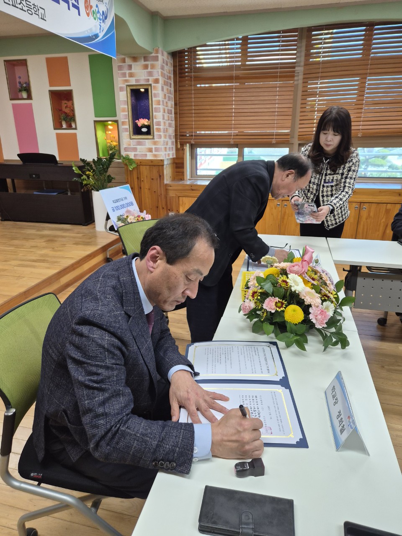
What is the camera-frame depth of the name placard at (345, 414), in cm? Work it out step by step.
Opposite edges: (339, 371), (368, 455)
Real span across the line of sight ≈ 22.3 cm
Span in the image = √((368 - 339)² + (455 - 371)²) = 89 px
Focal length ≈ 360 px
Distance = focal length × real span / span in the image = 360 × 22.3 / 89 = 90.2 cm
